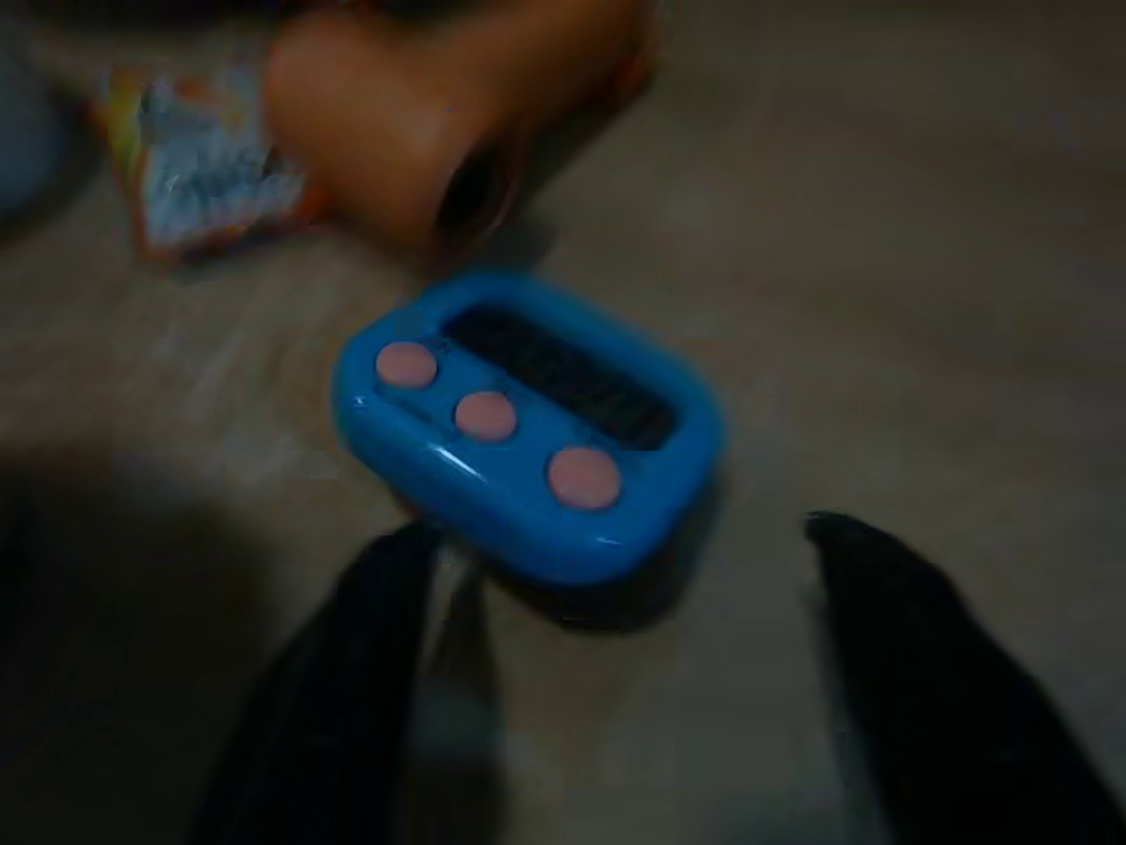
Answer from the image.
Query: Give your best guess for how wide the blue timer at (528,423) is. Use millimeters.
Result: 64 millimeters.
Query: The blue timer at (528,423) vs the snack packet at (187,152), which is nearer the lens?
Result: The blue timer.
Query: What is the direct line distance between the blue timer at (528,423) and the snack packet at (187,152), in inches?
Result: 4.7 inches.
